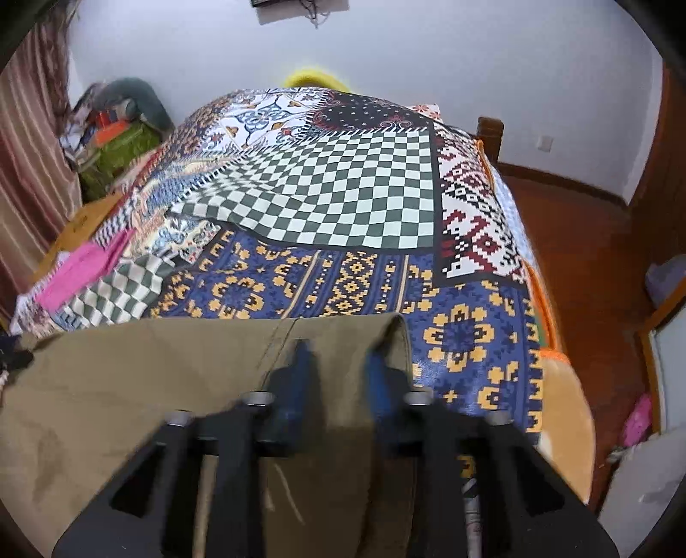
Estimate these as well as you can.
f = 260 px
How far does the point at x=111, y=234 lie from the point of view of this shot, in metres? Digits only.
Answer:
0.344
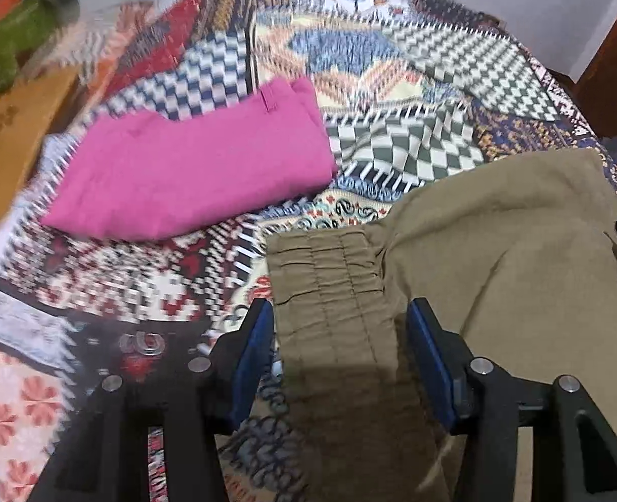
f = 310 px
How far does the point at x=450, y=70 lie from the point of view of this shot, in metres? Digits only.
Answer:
0.289
